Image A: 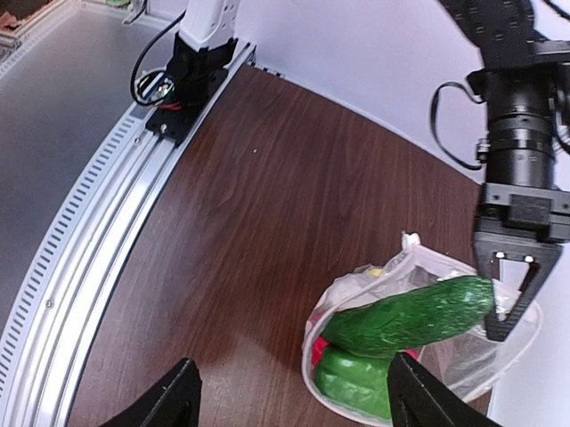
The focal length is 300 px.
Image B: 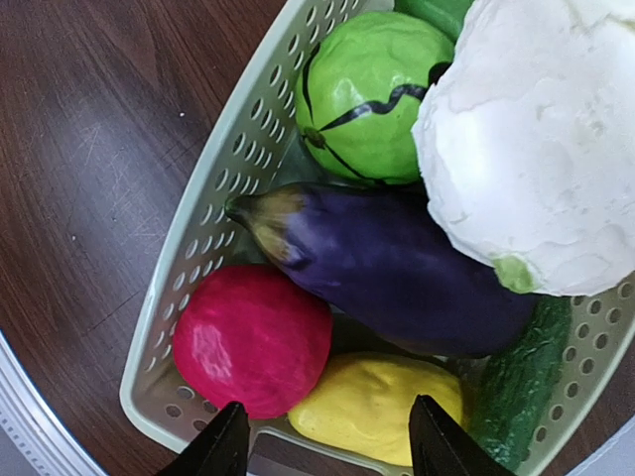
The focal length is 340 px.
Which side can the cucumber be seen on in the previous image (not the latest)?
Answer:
right
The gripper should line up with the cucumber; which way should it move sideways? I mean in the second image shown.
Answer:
right
